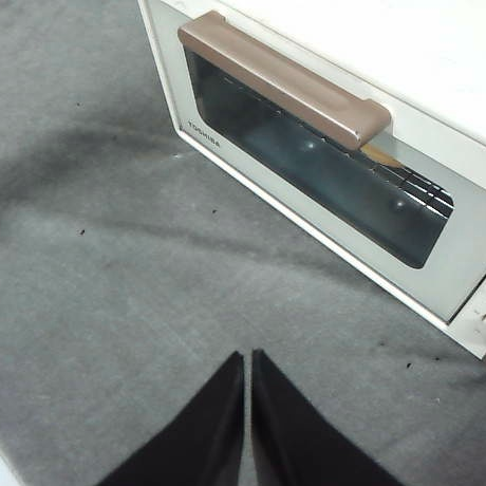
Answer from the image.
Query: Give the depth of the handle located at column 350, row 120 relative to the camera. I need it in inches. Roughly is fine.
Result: The depth is 9 inches.
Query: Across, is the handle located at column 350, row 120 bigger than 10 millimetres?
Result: Yes.
